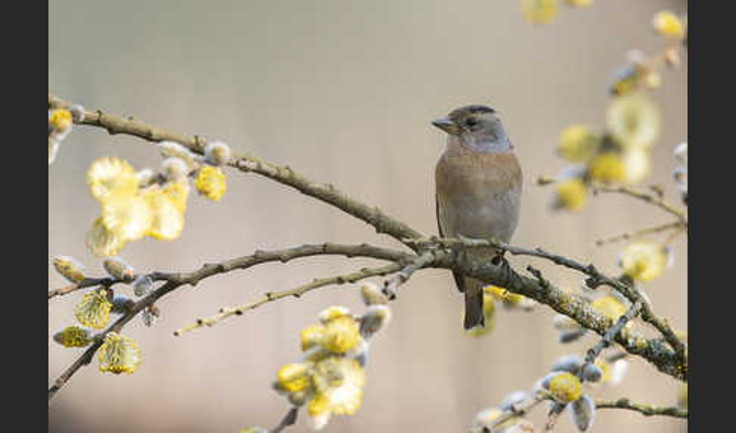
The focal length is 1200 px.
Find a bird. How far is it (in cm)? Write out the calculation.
Position in the image: (476, 191)
Edge pixels: (476, 105), (479, 326)
Apparent span = sqrt((479 - 476)^2 + (326 - 105)^2) = 221 px
Actual span ≈ 13.5 cm
Depth = focal length * actual span / apparent span = 1200 * 13.5 / 221 = 73.3 cm
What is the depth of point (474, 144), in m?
0.745
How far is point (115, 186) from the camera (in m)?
0.432
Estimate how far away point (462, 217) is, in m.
0.733
